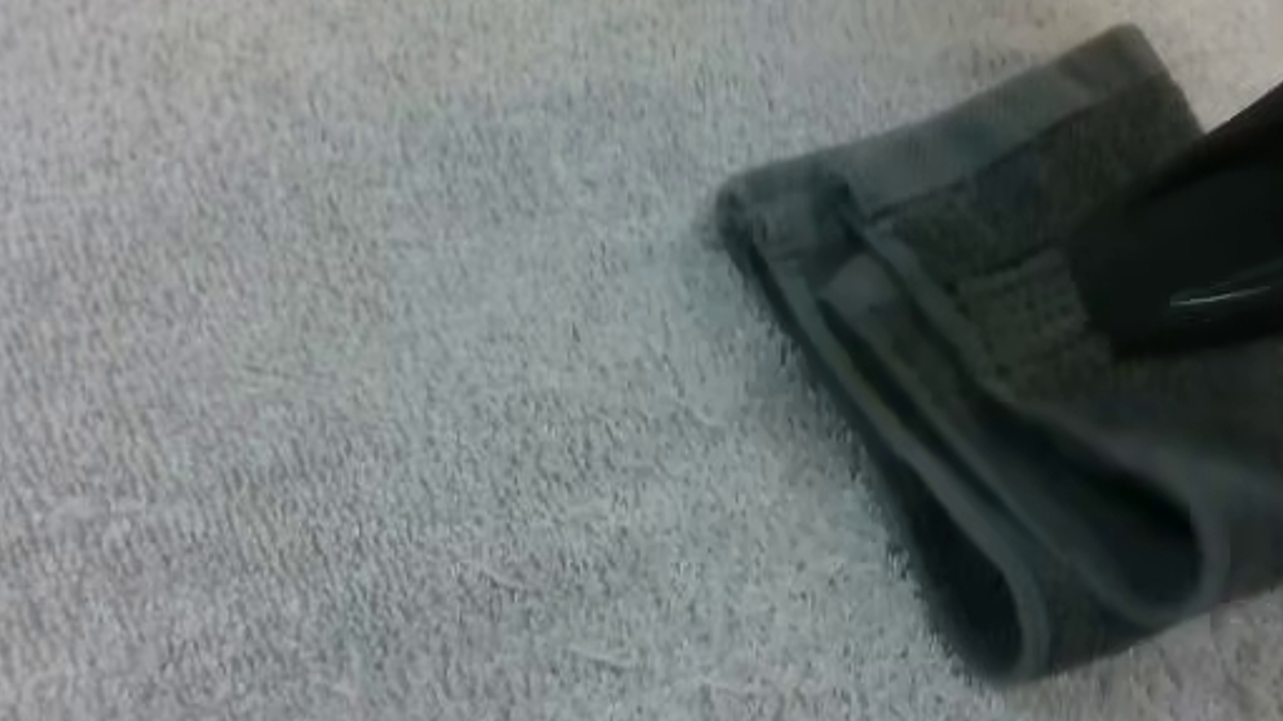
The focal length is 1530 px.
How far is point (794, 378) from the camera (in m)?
0.338
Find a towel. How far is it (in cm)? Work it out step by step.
Location: (1080, 496)
Edge pixels: (940, 117), (1212, 606)
Apparent size = √((1212 − 940)² + (606 − 117)²) = 560 px
Physical size ≈ 13.3 cm
Distance = focal length × physical size ÷ apparent size = 1530 × 13.3 ÷ 560 = 36.3 cm
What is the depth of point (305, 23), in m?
0.314
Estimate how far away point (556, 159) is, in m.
0.330
